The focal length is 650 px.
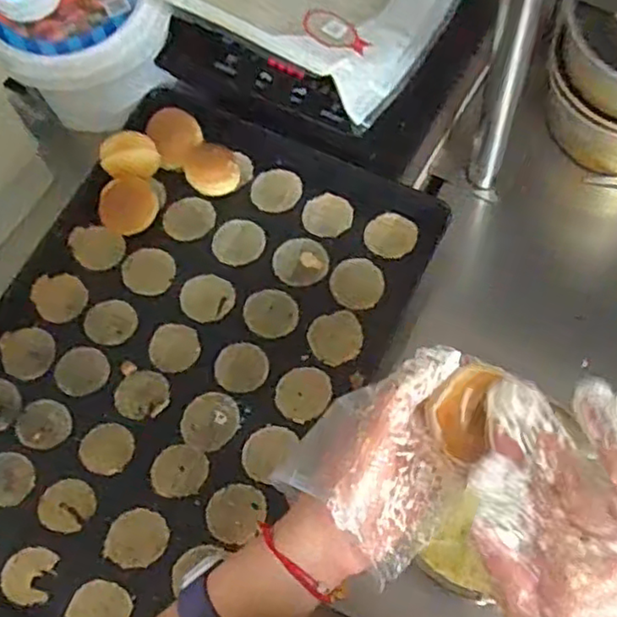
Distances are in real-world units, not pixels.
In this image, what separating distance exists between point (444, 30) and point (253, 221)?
0.328 m

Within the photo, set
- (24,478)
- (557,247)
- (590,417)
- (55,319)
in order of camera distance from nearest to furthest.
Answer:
(590,417) < (24,478) < (55,319) < (557,247)

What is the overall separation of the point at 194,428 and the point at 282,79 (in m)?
0.417

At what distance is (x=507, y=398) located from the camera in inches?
13.45

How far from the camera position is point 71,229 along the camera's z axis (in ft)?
2.650

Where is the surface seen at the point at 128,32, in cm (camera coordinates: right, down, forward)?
(-18.9, -28.9, 81.1)

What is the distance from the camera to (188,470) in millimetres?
674

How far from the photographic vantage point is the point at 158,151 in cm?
81.6

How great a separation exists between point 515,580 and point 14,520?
1.818 ft

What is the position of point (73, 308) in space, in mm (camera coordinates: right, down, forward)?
(-254, 11, 770)

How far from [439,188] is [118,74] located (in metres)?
0.394

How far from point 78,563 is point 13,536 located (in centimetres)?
7.4

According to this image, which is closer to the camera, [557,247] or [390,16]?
[390,16]

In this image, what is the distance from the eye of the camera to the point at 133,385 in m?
0.723

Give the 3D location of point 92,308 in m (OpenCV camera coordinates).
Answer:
(-0.234, 0.010, 0.769)

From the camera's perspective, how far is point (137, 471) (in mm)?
683

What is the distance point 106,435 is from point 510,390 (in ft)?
1.599

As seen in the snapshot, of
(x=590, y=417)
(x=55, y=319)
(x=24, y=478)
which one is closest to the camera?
(x=590, y=417)

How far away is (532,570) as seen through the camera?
0.953ft

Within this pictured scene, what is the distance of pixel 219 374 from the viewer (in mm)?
719

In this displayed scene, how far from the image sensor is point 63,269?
0.787 meters

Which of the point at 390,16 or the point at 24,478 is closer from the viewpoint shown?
the point at 24,478

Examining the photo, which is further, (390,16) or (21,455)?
(390,16)
